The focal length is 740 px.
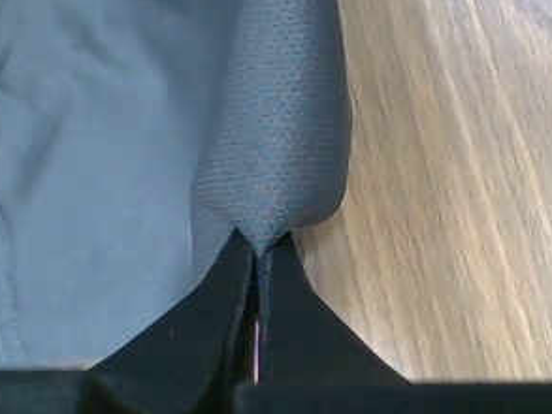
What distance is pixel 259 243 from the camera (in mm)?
136

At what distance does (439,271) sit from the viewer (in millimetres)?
223

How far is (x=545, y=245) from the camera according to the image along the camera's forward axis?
0.708ft

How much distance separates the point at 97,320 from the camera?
248 mm

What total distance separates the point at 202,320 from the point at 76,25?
0.170 m

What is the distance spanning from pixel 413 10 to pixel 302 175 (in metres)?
0.106

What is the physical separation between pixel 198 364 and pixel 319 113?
0.064 meters

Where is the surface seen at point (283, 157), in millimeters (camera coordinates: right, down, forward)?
(1, -9, 134)

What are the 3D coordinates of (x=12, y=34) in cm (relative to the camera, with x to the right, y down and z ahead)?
(-8.8, -5.8, 24.5)

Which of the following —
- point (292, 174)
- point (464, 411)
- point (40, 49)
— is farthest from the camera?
point (40, 49)

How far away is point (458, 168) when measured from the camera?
0.220 m

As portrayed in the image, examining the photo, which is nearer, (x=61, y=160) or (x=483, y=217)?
(x=483, y=217)

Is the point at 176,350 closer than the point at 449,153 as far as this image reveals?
Yes

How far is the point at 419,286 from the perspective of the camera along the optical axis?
22.4 cm

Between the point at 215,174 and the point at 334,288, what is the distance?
94 millimetres

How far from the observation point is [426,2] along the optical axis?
0.717 ft

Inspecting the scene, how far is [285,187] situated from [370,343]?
10.7 centimetres

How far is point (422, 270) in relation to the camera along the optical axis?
22.4 centimetres

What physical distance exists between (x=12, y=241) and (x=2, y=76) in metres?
0.056

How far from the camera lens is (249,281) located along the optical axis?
0.381 ft

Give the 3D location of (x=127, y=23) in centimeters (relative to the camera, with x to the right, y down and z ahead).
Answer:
(-4.8, -5.9, 23.3)

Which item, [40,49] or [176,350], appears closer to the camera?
[176,350]

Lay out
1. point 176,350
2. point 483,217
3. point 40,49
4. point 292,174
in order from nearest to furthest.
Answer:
1. point 176,350
2. point 292,174
3. point 483,217
4. point 40,49
